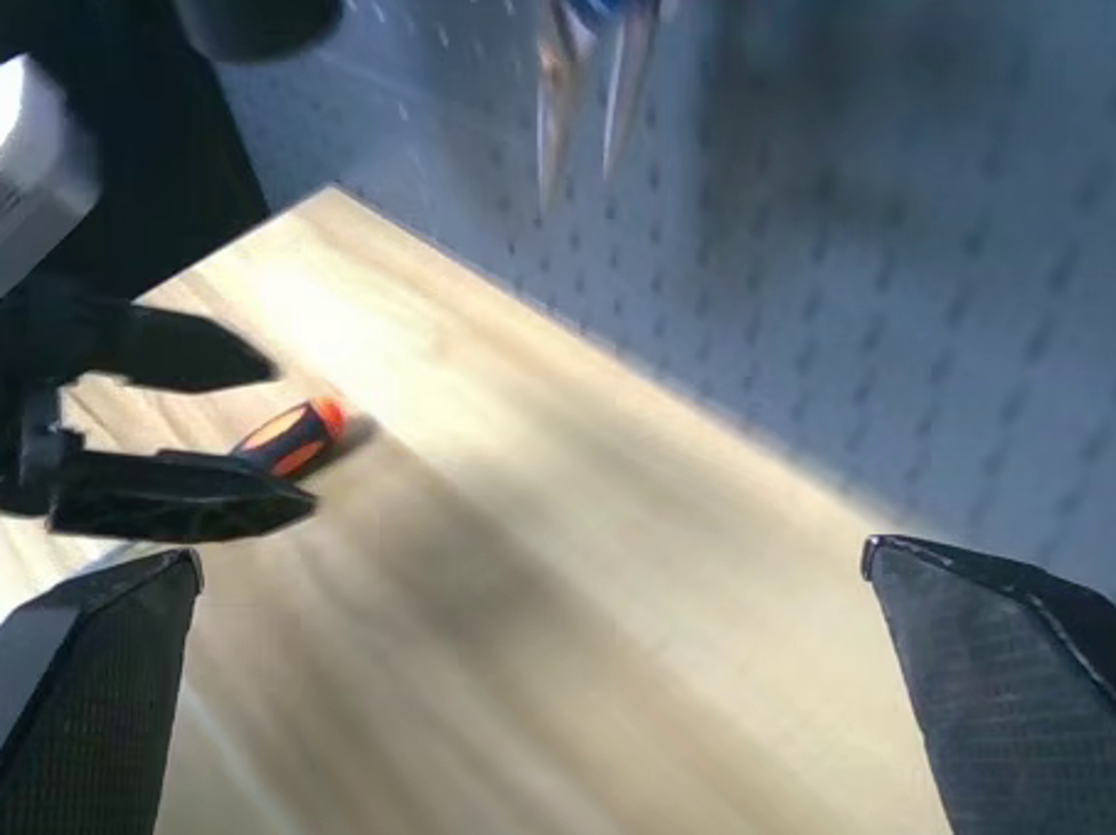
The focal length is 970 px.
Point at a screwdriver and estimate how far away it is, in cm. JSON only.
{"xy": [291, 429], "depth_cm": 44.0}
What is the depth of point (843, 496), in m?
0.364
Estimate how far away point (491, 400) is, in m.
0.447
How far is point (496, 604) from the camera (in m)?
0.373
